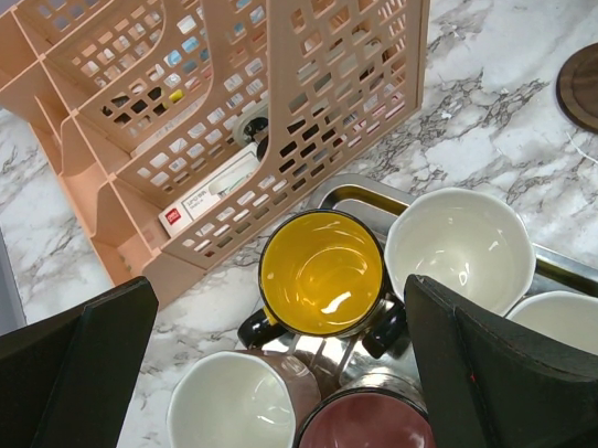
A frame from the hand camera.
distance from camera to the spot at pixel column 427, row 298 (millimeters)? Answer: That's 125 mm.
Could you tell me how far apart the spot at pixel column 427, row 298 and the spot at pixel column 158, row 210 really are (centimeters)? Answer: It's about 34.0 cm.
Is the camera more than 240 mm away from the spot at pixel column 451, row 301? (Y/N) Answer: N
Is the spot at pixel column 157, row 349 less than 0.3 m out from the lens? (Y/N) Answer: N
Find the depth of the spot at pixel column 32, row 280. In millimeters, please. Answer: Depth: 449 mm.
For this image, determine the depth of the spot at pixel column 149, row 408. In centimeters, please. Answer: Roughly 38.4 cm.
